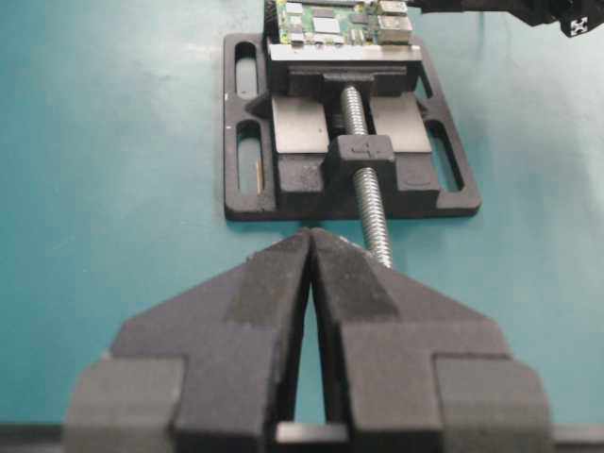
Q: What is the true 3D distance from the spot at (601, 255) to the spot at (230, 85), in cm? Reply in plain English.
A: The distance is about 28.0cm.
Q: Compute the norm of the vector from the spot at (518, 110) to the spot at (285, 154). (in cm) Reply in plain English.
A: roughly 20.7cm
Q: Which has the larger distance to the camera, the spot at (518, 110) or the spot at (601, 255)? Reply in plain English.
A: The more distant is the spot at (518, 110).
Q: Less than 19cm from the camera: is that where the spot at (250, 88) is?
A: No.
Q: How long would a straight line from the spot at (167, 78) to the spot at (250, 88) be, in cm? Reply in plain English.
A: About 6.4cm apart.
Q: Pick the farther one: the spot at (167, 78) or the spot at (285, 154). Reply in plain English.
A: The spot at (167, 78) is more distant.
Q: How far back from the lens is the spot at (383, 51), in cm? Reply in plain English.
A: 40.7cm.
